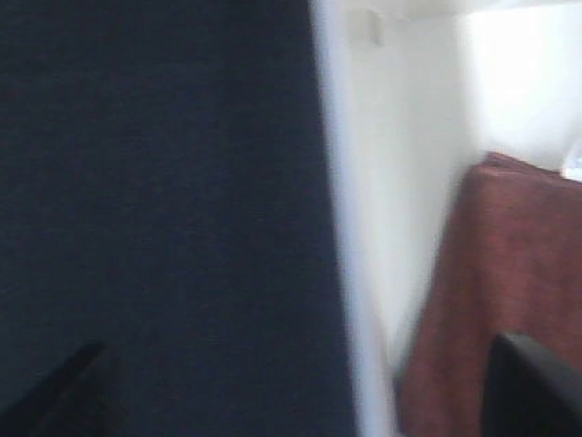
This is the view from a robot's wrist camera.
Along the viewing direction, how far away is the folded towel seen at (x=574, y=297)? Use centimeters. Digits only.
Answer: 38
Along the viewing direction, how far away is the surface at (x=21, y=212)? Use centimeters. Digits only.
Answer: 43
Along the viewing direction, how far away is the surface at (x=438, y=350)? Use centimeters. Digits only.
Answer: 39
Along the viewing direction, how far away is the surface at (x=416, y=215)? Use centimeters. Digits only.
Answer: 41
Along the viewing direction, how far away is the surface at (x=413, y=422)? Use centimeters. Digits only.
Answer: 38
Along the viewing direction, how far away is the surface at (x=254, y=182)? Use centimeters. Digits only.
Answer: 42
